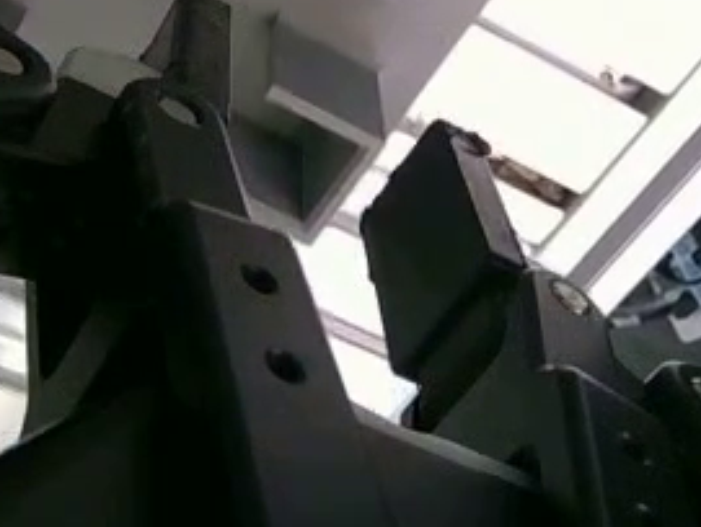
Q: What is the depth value of point (578, 14)?
A: 58.2cm
B: 28.7cm
A: B
Q: the depth at point (177, 161)?
A: 10.2cm
B: 14.5cm
A: A
Q: Can you estimate how far point (16, 326) is from point (334, 492)?
A: 47.4cm
B: 75.4cm
C: 29.8cm
A: C
Q: I want to know how far point (164, 409) is from point (544, 6).
A: 10.6cm
B: 23.0cm
C: 4.9cm
D: 2.3cm
A: B
Q: Which object lies further away from the lens, point (334, 492) or point (16, 326)?
A: point (16, 326)
B: point (334, 492)
A: A
Q: What's the depth of point (544, 6) in this frame?
A: 43.7cm
B: 28.4cm
C: 12.0cm
D: 18.5cm
A: B
Q: hey which is further back, point (459, 313) or point (164, 409)
A: point (164, 409)
B: point (459, 313)
A: B
